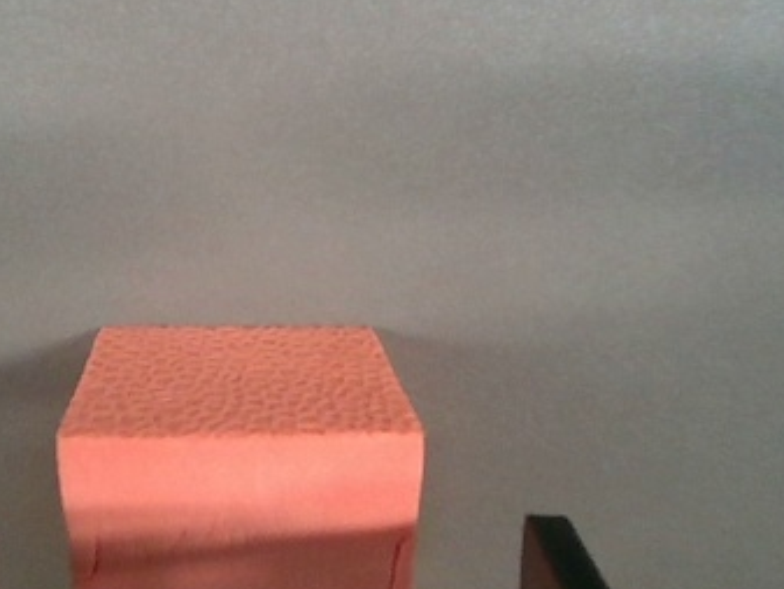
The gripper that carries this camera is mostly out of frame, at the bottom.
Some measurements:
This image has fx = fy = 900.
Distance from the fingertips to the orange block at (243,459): 1.5 inches.
